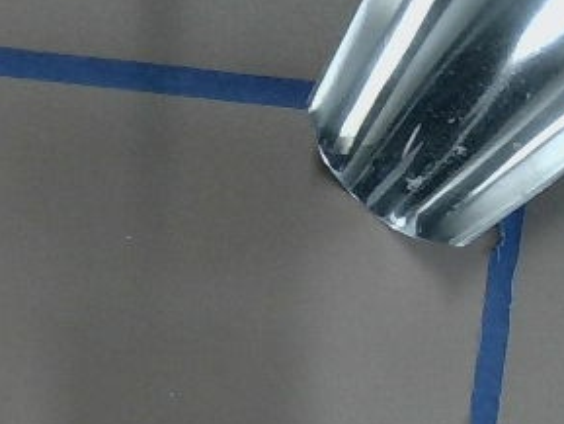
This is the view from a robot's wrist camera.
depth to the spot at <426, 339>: 317 mm
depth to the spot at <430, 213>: 305 mm
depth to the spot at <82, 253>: 334 mm
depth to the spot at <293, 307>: 323 mm
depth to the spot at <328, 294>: 321 mm
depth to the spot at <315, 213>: 322 mm
